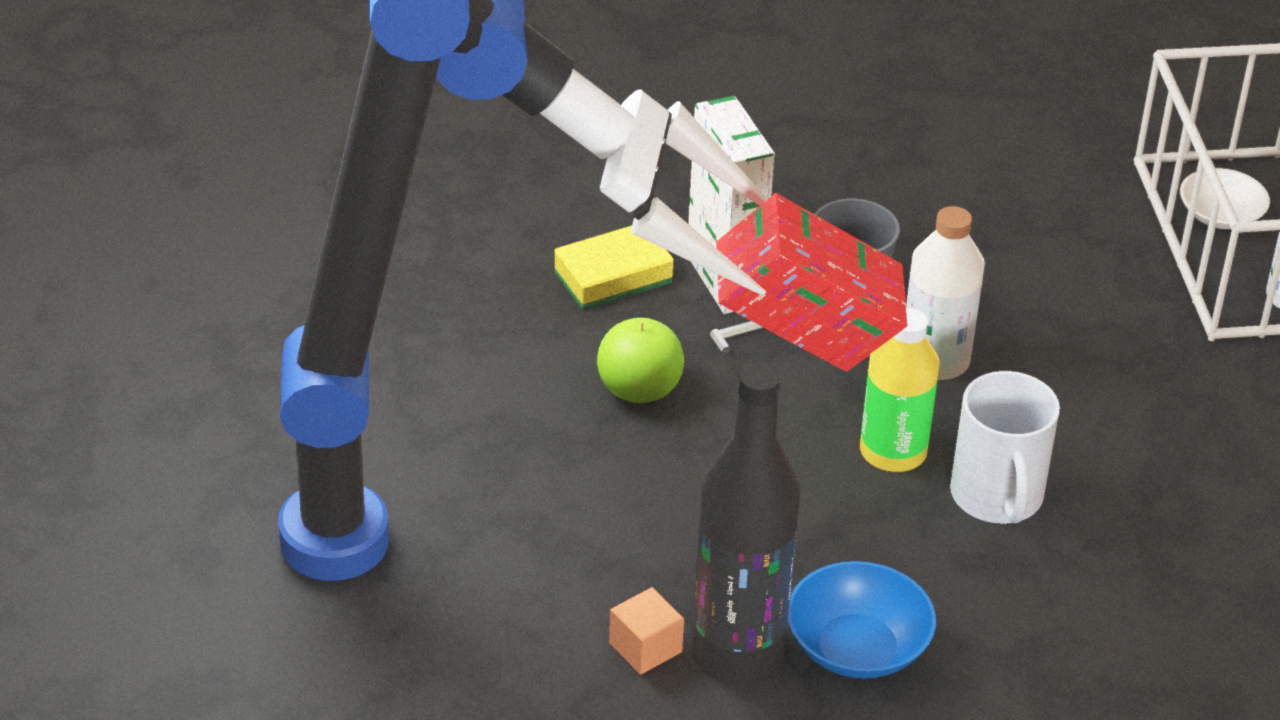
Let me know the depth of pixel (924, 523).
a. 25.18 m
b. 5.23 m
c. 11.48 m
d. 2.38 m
d.
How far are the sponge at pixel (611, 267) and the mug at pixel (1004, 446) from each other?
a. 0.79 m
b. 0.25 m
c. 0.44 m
c.
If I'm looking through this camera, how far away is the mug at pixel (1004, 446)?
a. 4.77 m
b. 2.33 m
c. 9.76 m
b.
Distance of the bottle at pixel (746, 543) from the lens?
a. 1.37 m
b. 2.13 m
b.
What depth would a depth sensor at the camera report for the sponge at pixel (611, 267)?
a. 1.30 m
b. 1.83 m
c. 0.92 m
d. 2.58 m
d.
